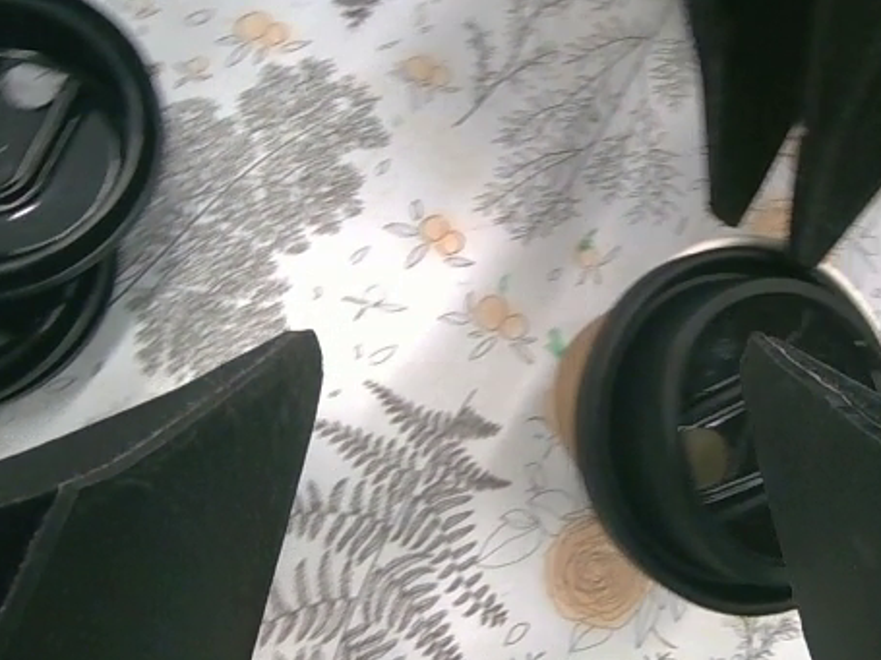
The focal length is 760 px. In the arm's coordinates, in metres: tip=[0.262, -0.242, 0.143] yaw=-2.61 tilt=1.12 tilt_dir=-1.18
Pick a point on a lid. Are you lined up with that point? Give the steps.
Lid: pixel (47, 126)
Where the gripper would land if lowered straight down: (434, 387)
Gap right in the picture ≈ -0.117 m
Gap up in the picture ≈ 0.065 m
Picture right, in the arm's axes = (cos(yaw), sin(yaw)) = (cos(-2.61), sin(-2.61)) = (-0.862, -0.507)
Picture up, in the arm's axes = (-sin(yaw), cos(yaw)) = (0.507, -0.862)
Move = gap right · picture right + gap up · picture up = -0.117 · (-0.862, -0.507) + 0.065 · (0.507, -0.862) = (0.134, 0.003) m
Target = tip + move = (0.262, -0.242) + (0.134, 0.003) = (0.396, -0.239) m
Distance to move = √(0.134² + 0.003²) = 0.134 m
Lined up (within 0.02 m)? 0.134 ≥ 0.02, so no
